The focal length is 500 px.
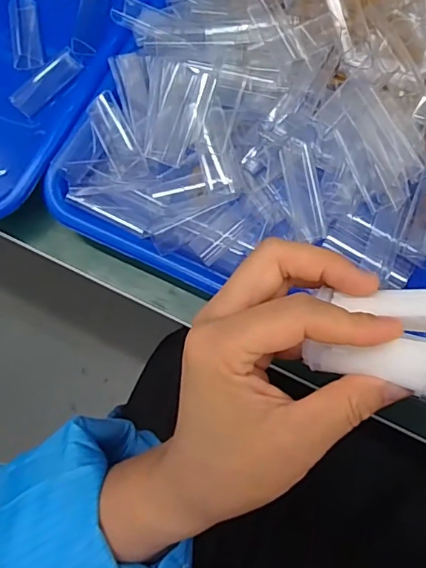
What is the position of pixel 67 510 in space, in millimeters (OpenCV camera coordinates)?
(-68, 105, 261)

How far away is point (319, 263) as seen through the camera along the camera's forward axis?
21.3 cm

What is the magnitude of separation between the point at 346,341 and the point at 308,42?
0.18 metres

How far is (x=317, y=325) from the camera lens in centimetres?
19.4

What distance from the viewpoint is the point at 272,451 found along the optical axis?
20.3cm

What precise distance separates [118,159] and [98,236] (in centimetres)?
4.9

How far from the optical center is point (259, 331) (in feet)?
0.64

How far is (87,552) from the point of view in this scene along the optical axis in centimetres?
24.9

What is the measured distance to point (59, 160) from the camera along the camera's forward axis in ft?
1.01

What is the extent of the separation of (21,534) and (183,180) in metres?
0.20

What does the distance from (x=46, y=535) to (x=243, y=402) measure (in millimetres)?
127

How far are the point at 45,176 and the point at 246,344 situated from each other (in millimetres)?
185

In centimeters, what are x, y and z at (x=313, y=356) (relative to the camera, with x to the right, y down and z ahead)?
(4.6, 2.9, 22.3)

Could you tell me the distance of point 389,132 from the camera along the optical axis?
282 millimetres

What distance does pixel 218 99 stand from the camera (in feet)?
0.93

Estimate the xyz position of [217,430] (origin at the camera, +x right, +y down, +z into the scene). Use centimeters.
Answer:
(0.3, 5.5, 20.5)

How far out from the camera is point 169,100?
0.29 meters
